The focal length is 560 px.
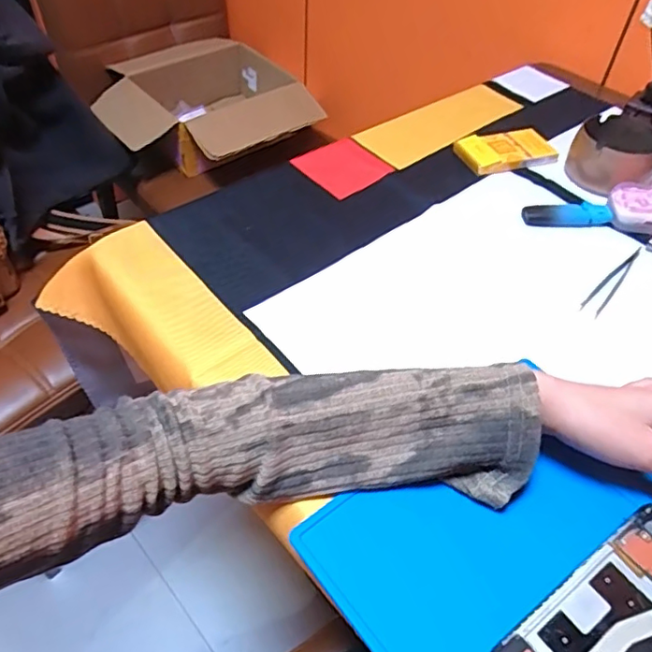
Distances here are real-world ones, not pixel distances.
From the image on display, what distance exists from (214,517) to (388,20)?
3.699 feet

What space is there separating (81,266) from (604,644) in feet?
1.588

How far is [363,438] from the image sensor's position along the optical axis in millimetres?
344

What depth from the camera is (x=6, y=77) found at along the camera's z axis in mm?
878

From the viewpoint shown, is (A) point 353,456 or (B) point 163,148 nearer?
(A) point 353,456

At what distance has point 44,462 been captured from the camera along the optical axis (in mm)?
272

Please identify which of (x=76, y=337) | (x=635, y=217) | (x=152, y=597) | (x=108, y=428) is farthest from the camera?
(x=152, y=597)

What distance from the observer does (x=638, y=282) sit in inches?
19.70

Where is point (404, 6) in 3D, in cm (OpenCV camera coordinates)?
(17.1, -69.9, 124.5)

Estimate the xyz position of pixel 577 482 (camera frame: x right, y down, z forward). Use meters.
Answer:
(0.165, 0.102, 0.369)

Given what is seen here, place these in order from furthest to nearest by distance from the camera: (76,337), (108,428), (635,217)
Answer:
(76,337) > (635,217) > (108,428)

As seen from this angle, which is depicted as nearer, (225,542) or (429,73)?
(225,542)

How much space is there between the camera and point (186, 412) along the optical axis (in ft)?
1.094

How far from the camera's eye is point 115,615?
0.985m

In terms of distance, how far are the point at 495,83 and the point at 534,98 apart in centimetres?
5.8

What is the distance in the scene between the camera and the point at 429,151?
2.132 ft

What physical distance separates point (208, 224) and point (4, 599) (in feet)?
2.722

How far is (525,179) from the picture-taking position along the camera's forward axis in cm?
61.3

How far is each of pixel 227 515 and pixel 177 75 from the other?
36.98 inches

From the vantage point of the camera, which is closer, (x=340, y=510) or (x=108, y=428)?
(x=108, y=428)

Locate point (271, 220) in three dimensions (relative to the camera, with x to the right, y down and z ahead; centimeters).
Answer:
(-5.2, -10.0, 53.5)

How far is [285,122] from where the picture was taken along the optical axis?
1.095 meters

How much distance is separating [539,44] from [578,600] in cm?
138.5
